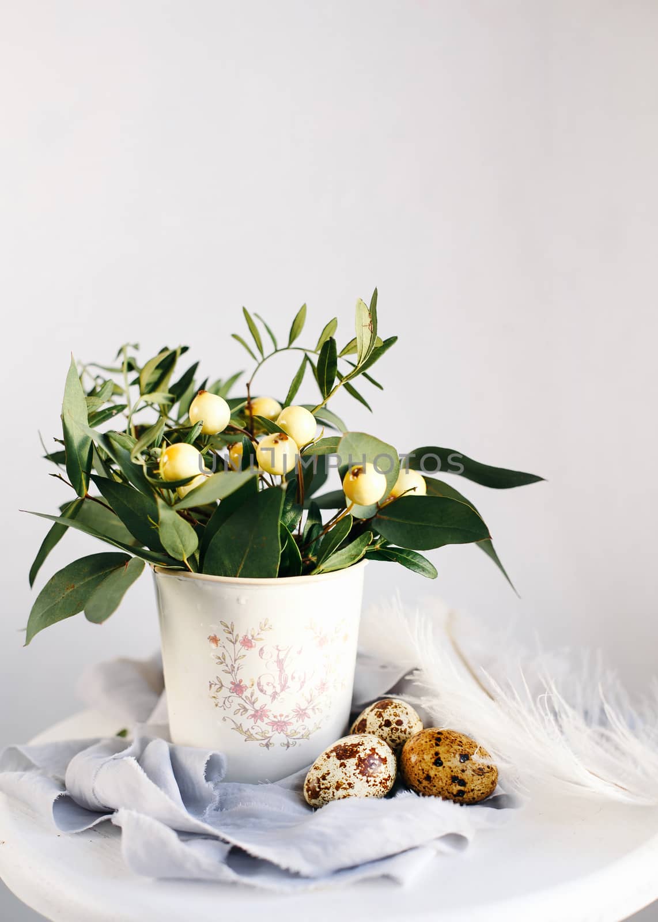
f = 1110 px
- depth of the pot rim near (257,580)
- 14.4 inches
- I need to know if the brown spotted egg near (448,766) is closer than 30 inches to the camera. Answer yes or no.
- yes
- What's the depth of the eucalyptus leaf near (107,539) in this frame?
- 14.7 inches
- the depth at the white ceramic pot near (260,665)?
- 14.9 inches
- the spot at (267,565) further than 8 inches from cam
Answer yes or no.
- yes
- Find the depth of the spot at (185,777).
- 14.9 inches
